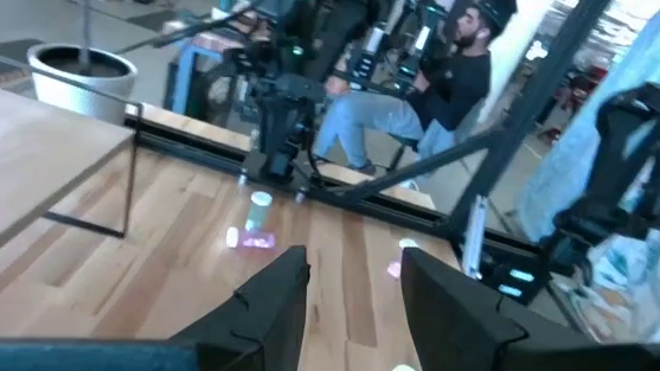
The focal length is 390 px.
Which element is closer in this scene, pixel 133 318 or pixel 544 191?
pixel 133 318

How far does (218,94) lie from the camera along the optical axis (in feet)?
8.749

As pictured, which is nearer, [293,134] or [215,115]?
[293,134]

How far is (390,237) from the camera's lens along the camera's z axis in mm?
698

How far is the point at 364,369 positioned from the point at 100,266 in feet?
1.059

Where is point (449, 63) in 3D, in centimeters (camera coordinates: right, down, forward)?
(60.6, -61.7, 196.7)

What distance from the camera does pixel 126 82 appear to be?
571 millimetres

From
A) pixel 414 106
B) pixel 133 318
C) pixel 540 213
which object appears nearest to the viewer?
pixel 133 318

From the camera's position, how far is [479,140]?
2.176 ft

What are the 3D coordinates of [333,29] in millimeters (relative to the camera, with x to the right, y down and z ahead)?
(4, -196, 488)

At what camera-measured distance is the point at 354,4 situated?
464 mm

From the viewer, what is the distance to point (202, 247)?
51.1 cm

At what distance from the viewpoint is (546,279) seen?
804 mm

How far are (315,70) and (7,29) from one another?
3.655m

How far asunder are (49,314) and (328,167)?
54.5cm

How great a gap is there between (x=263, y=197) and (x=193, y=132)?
0.314 m

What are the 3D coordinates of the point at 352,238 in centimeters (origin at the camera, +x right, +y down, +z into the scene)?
(3.8, 9.1, 65.6)

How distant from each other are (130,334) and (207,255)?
147 millimetres

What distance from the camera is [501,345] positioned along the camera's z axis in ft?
0.193

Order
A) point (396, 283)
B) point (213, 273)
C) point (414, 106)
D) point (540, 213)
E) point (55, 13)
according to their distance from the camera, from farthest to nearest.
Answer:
point (55, 13)
point (540, 213)
point (414, 106)
point (396, 283)
point (213, 273)

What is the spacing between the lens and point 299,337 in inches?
3.49

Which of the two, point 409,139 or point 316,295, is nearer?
point 316,295

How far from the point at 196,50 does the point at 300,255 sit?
1736 millimetres
